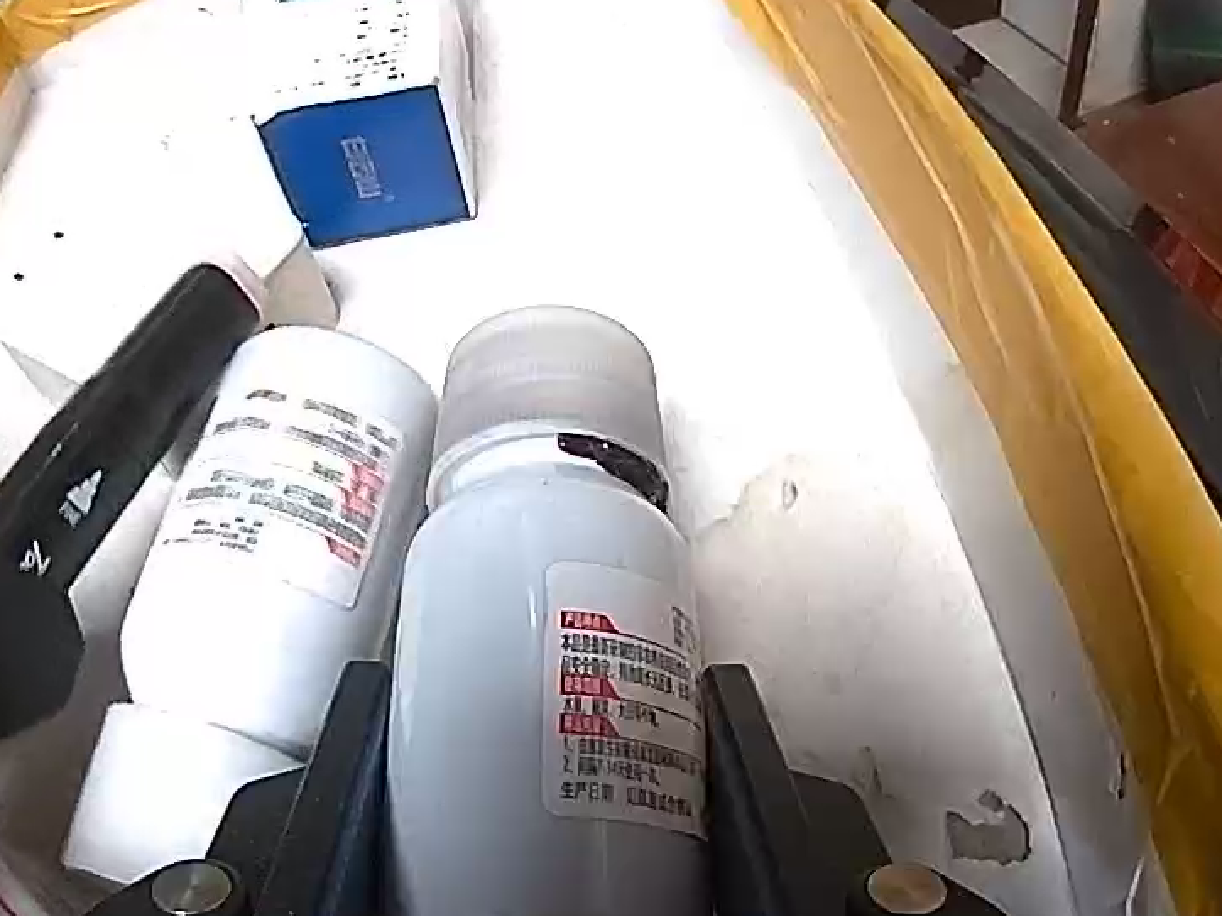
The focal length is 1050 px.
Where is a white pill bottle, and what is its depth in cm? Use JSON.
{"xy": [548, 651], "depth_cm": 9.8}
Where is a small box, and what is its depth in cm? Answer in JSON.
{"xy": [360, 63], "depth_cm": 18.1}
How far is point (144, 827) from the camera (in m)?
0.11
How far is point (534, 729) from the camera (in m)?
0.09
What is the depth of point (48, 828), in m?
0.14
